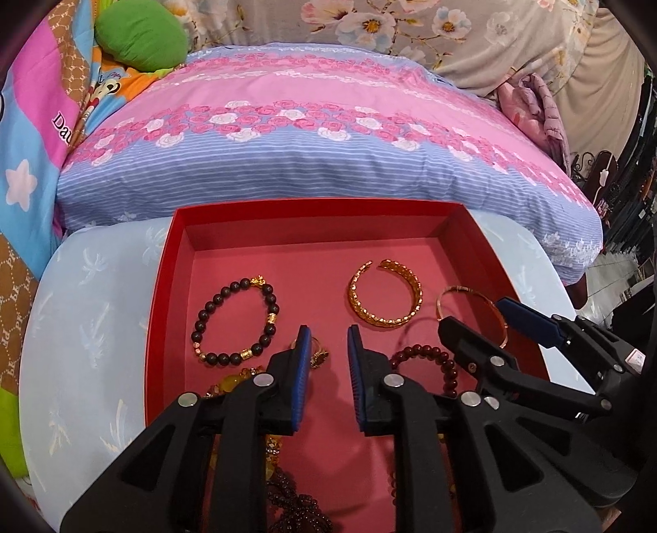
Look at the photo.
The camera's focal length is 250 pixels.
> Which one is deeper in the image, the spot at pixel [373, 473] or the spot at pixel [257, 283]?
spot at pixel [257, 283]
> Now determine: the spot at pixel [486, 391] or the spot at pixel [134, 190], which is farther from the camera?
spot at pixel [134, 190]
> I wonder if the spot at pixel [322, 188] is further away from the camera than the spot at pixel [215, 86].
no
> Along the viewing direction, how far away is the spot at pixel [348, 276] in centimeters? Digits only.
19.7
